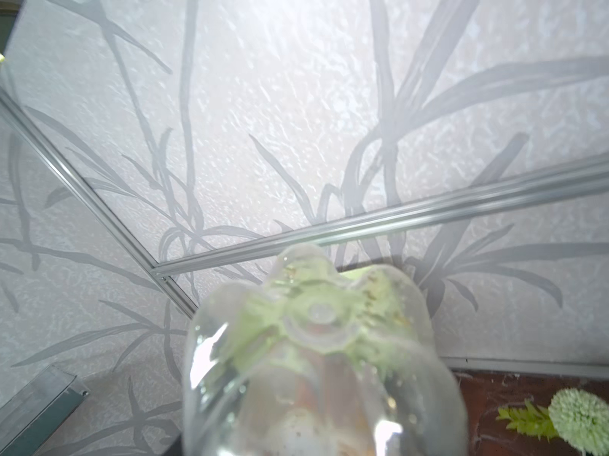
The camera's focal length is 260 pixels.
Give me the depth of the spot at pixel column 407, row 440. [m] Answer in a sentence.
From the viewpoint of this photo, the spot at pixel column 407, row 440 is 0.071 metres away.
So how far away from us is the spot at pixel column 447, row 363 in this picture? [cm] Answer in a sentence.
In this image, the depth of the spot at pixel column 447, row 363 is roughly 57.4 centimetres.
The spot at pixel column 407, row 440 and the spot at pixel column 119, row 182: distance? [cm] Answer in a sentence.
Measured point to point, the spot at pixel column 407, row 440 and the spot at pixel column 119, row 182 are 79.1 centimetres apart.
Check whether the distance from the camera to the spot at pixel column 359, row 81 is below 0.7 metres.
Yes.
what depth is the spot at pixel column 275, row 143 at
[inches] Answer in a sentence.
From the viewpoint of this photo, the spot at pixel column 275, row 143 is 17.8 inches away.
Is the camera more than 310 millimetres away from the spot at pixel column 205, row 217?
Yes.
